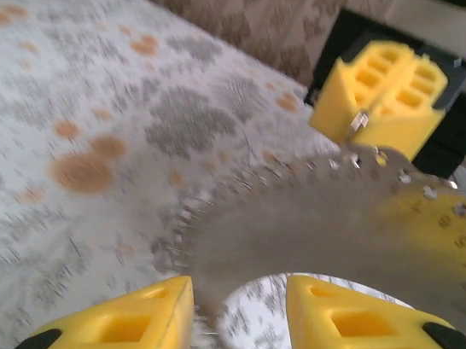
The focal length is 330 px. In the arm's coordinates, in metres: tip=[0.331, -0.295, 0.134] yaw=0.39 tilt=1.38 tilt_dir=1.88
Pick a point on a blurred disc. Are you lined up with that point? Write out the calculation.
Blurred disc: pixel (326, 228)
Going straight down, the gripper lands: below the picture
Offset right in the picture ≈ 0.040 m
Offset up in the picture ≈ 0.040 m
Picture right, in the arm's axes = (cos(yaw), sin(yaw)) = (cos(0.39), sin(0.39)) = (0.925, 0.380)
Picture up, in the arm's axes = (-sin(yaw), cos(yaw)) = (-0.380, 0.925)
Move = offset right * picture right + offset up * picture up = 0.040 * (0.925, 0.380) + 0.040 * (-0.380, 0.925) = (0.022, 0.052) m
Target = tip + move = (0.331, -0.295) + (0.022, 0.052) = (0.353, -0.243) m
Length of the move = sqrt(0.022^2 + 0.052^2) = 0.056 m
Lined up (within 0.02 m)? 0.056 >= 0.02, so no
